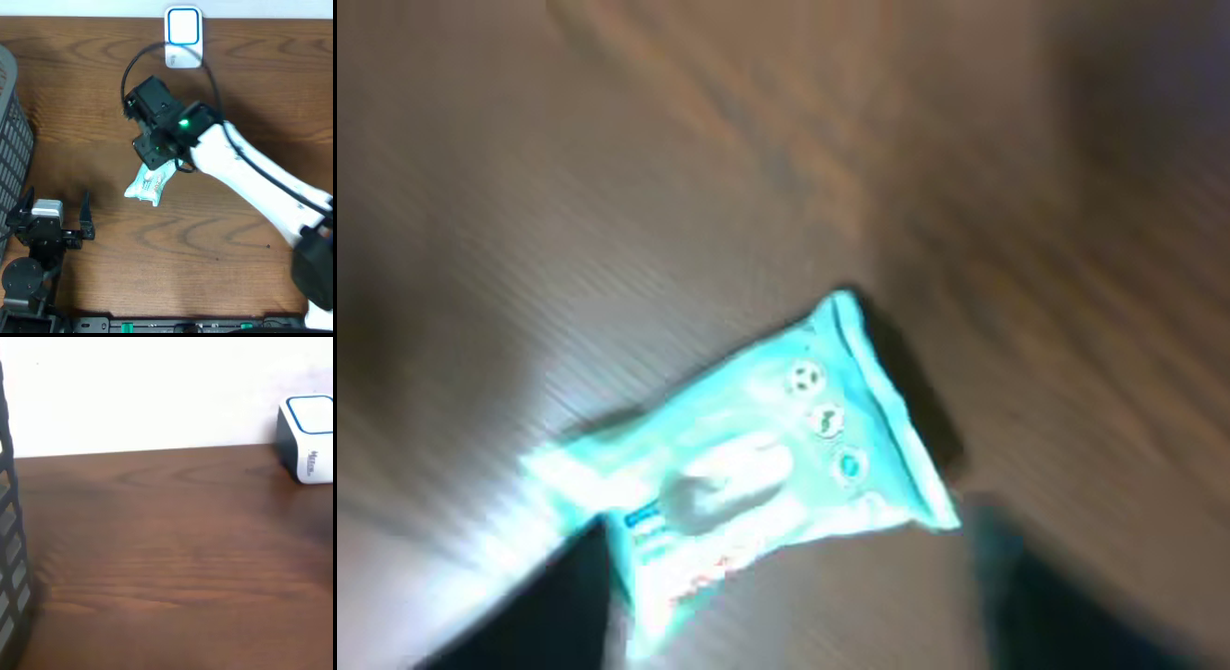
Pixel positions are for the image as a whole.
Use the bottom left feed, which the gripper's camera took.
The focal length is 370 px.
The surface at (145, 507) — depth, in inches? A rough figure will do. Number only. 18
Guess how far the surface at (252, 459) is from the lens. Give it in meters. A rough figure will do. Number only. 0.58
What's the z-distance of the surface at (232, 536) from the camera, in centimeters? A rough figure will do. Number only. 40
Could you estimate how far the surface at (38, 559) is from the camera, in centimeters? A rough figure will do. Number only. 38
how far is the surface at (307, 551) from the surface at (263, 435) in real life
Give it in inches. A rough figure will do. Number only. 11
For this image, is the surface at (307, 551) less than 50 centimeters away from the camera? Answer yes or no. Yes
